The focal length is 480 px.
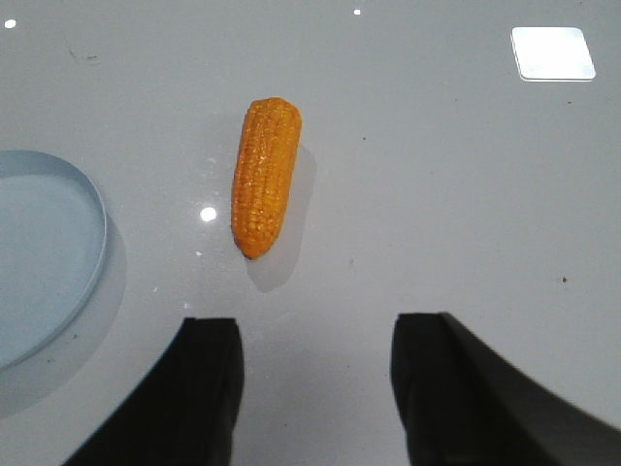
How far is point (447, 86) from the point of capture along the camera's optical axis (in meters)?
0.43

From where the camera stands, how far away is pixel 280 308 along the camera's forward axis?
336 mm

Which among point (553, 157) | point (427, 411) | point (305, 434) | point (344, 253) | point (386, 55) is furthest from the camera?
point (386, 55)

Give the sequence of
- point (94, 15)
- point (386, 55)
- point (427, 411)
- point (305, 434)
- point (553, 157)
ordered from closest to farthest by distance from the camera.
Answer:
1. point (427, 411)
2. point (305, 434)
3. point (553, 157)
4. point (386, 55)
5. point (94, 15)

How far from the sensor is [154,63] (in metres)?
0.46

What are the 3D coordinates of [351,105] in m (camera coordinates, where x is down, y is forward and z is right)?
(-0.104, 0.427, 0.040)

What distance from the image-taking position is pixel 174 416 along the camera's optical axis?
0.08m

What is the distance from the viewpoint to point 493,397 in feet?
0.27

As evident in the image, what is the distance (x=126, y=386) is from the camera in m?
0.31

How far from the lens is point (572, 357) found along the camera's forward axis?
0.31 metres

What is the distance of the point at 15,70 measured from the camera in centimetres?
46.2

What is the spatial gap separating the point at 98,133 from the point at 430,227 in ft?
0.96

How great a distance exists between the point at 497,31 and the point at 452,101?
106 mm

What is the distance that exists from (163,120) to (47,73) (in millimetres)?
135

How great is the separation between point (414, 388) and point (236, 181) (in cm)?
27.3

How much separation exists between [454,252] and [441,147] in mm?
98

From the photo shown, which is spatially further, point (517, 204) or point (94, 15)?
point (94, 15)

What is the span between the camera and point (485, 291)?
337 millimetres

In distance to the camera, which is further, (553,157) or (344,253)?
(553,157)

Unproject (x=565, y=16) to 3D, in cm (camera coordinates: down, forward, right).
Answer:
(-20.3, 47.7, 25.5)

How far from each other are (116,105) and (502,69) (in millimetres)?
354

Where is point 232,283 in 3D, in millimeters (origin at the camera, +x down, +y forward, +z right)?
(45, 346, -54)
